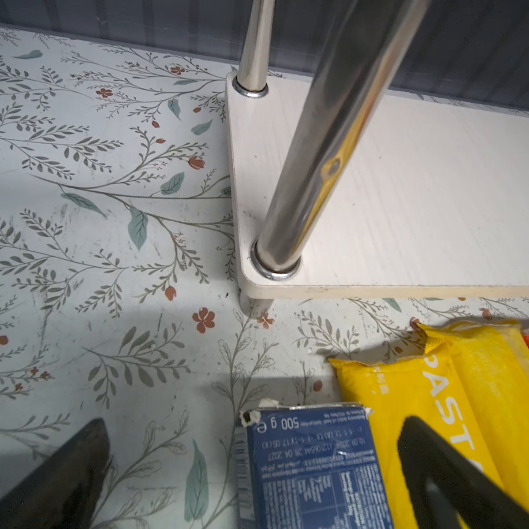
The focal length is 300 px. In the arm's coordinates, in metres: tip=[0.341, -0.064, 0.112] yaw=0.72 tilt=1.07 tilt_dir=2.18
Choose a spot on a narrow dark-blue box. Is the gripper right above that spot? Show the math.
Narrow dark-blue box: at (307, 465)
Spot straight below the gripper: (222, 452)
Gap right in the picture ≈ 0.040 m
Gap up in the picture ≈ -0.007 m
Picture right, in the arm's axes = (cos(yaw), sin(yaw)) = (cos(0.72), sin(0.72)) = (0.752, 0.659)
Picture up, in the arm's axes = (-sin(yaw), cos(yaw)) = (-0.659, 0.752)
Move = gap right · picture right + gap up · picture up = 0.040 · (0.752, 0.659) + (-0.007) · (-0.659, 0.752) = (0.035, 0.021) m
Target = tip + move = (0.341, -0.064) + (0.035, 0.021) = (0.376, -0.043) m
Distance to move = √(0.035² + 0.021²) = 0.041 m
Lined up (within 0.02 m)? 0.041 ≥ 0.02, so no
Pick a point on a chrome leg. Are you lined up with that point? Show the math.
Chrome leg: at (366, 48)
Spot straight below the gripper: (222, 452)
Gap right in the picture ≈ 0.016 m
Gap up in the picture ≈ 0.075 m
Picture right, in the arm's axes = (cos(yaw), sin(yaw)) = (cos(0.72), sin(0.72)) = (0.752, 0.659)
Picture up, in the arm's axes = (-sin(yaw), cos(yaw)) = (-0.659, 0.752)
Move = gap right · picture right + gap up · picture up = 0.016 · (0.752, 0.659) + 0.075 · (-0.659, 0.752) = (-0.037, 0.067) m
Target = tip + move = (0.341, -0.064) + (-0.037, 0.067) = (0.304, 0.003) m
Distance to move = √((-0.037)² + 0.067²) = 0.077 m
Lined up (within 0.02 m)? 0.077 ≥ 0.02, so no
